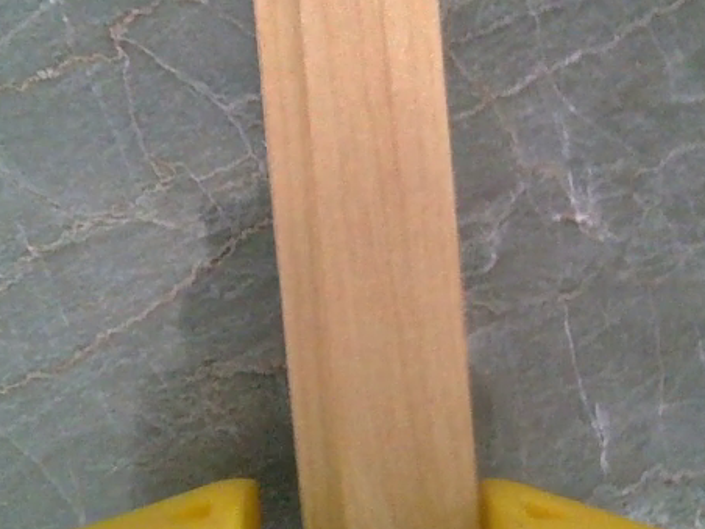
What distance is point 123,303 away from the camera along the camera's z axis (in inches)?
3.93

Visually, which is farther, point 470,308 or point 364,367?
point 470,308

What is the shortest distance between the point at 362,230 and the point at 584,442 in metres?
0.060

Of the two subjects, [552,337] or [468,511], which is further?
[552,337]

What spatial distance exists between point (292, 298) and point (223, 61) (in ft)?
0.139

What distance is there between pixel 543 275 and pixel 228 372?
5.7cm

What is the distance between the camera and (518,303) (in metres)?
0.106

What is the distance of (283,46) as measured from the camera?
0.283 feet

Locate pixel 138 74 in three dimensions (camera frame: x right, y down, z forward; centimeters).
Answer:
(-3.4, -3.0, 9.9)

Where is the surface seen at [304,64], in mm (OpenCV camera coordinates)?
(-6, -27, 84)

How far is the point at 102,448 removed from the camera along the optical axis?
10.0 cm

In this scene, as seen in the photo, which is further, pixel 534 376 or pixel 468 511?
pixel 534 376

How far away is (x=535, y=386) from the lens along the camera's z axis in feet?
0.350

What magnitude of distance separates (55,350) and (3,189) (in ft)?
0.088

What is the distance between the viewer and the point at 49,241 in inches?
3.87

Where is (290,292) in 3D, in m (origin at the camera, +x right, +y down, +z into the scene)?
(-0.009, 0.004, 0.086)

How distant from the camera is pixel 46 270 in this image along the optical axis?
9.8 cm

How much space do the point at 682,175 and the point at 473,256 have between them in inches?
1.63

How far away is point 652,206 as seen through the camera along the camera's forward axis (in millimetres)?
108

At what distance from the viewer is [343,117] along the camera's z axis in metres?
0.084
